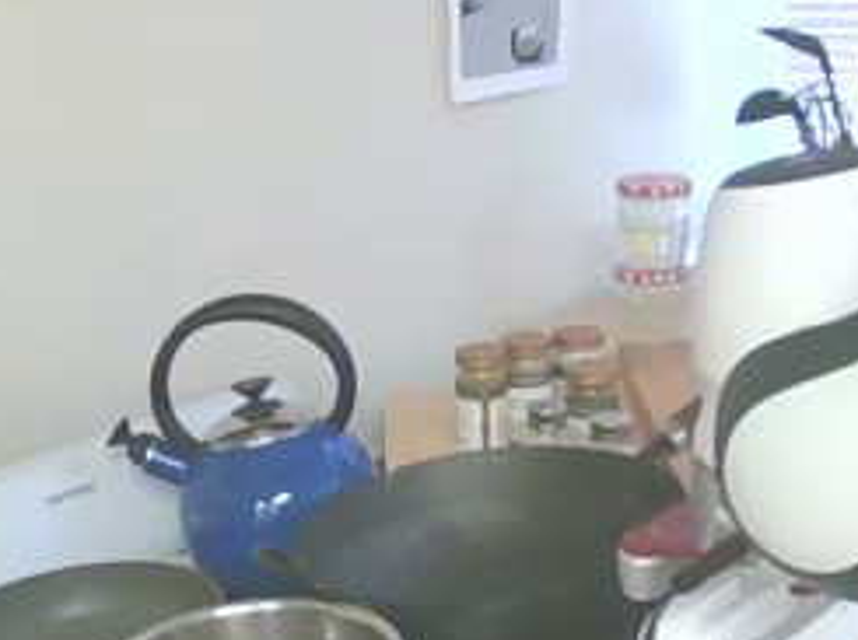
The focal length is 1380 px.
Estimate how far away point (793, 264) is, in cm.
54.7
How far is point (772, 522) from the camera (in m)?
0.477
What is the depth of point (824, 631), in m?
0.652
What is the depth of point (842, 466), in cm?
45.1
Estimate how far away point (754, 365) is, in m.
0.482
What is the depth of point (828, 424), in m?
0.452
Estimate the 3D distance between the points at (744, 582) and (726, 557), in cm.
1.7
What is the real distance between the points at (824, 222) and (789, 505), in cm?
13.6
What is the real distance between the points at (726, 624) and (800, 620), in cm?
6.6
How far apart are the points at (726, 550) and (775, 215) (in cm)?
14.8
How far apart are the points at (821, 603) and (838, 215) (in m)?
0.197
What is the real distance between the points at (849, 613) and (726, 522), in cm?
10.1
